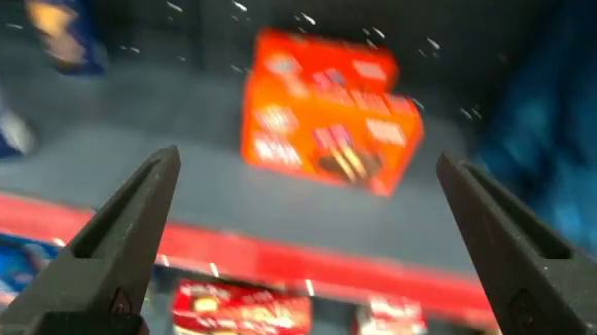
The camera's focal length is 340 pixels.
Depth of the surface at <64, 210> from the viewer? 12.6in
Is the camera more than 8in away from the surface at <369, 228>? True or false? true
Is the distance from the camera to the surface at <524, 232> greater than the distance to the surface at <534, 20>? True or false? false
Depth reading at the surface at <558, 53>? 16.2in
Camera-to-surface at <192, 7> range? 18.2in
How far is the surface at <220, 226> from where the picture was taken? 13.2in
